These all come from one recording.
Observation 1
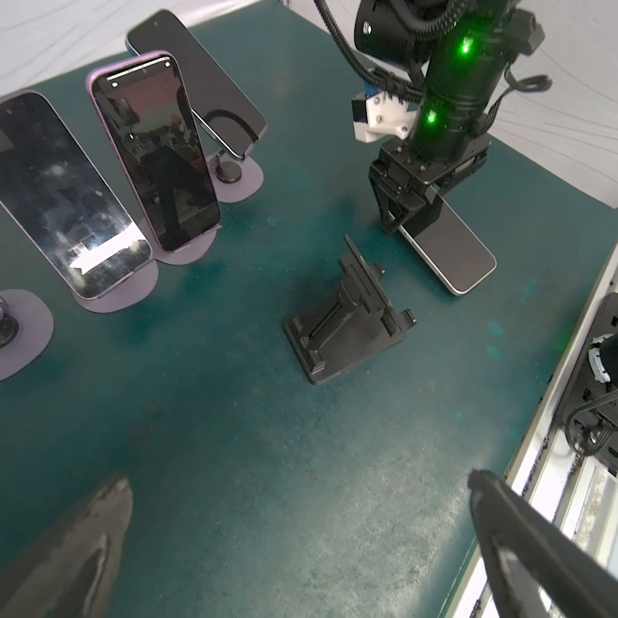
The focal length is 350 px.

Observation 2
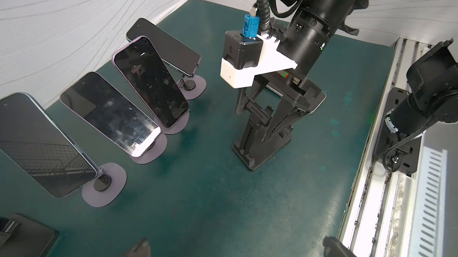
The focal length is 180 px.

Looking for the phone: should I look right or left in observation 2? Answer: left
